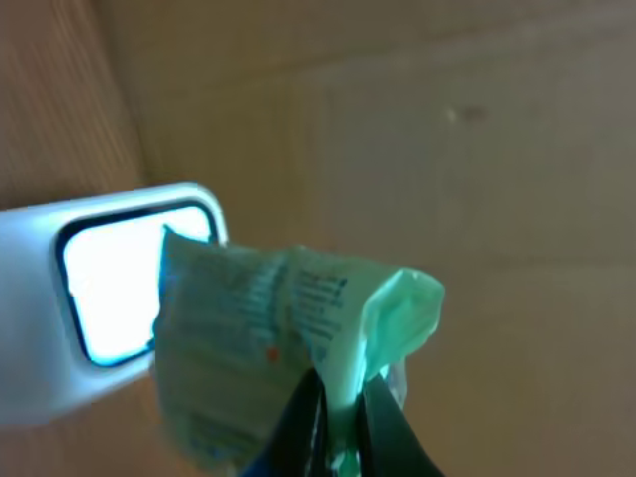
Compare the depth of pixel [143, 126] and pixel [435, 125]; which is closer to the camera?
Answer: pixel [435, 125]
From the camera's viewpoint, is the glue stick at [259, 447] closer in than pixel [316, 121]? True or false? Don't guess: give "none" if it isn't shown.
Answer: none
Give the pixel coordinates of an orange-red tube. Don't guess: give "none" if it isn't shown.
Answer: none
At which pixel can you see the pale green packet, and how far away, in mm? Don't guess: give "none" if it isn't shown.
Answer: [274, 337], 103 mm
